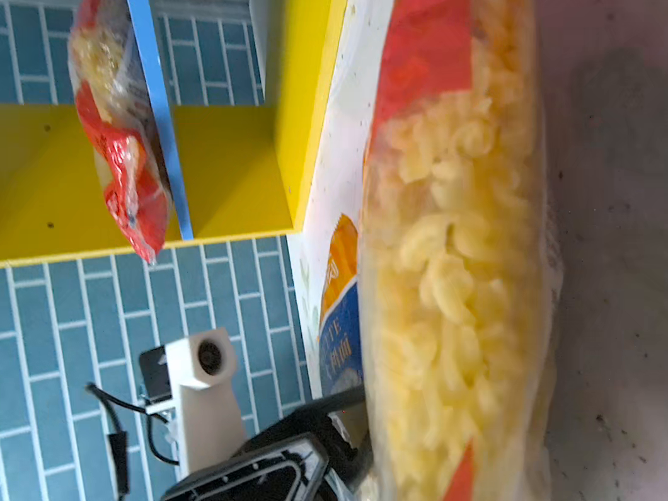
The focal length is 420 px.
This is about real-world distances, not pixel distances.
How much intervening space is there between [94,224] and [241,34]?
0.440m

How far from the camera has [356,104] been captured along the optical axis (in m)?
0.339

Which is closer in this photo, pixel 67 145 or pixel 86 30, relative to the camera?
pixel 86 30

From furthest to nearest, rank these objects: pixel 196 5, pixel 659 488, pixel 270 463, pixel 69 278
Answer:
pixel 196 5
pixel 69 278
pixel 270 463
pixel 659 488

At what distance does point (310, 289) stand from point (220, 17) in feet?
1.622

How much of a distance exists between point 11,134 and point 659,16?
2.186 feet

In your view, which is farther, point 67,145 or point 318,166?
point 67,145

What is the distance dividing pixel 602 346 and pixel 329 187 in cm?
33.6

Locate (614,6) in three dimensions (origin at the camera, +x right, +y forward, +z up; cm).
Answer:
(8.4, 12.0, 6.9)

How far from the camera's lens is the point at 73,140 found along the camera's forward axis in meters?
0.599

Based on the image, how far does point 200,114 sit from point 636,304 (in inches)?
24.42

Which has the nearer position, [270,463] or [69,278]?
[270,463]

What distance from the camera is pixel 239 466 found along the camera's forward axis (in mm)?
190

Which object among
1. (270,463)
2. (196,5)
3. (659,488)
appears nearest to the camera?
(659,488)

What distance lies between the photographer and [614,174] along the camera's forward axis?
4.90 inches

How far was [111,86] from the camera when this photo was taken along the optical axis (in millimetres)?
421

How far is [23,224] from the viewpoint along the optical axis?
1.770 ft

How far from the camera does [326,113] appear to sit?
0.423 m

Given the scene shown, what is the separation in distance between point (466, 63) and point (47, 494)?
0.808m

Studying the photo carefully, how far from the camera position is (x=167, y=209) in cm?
47.2

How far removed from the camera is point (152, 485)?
0.697 m

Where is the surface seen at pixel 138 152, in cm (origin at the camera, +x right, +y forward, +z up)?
(-15.7, 39.8, 7.4)

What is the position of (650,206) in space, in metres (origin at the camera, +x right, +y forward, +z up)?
(0.094, 0.113, 0.013)
